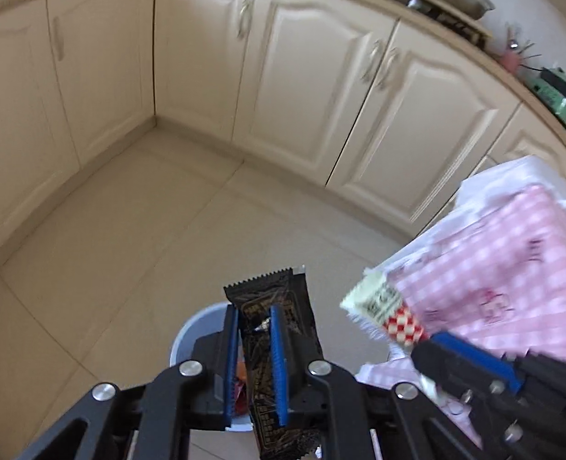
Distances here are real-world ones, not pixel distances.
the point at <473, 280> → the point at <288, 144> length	84.7 centimeters
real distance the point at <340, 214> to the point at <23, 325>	120.8 centimeters
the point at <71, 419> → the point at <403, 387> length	8.7 centimeters
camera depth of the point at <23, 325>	54.5 centimeters
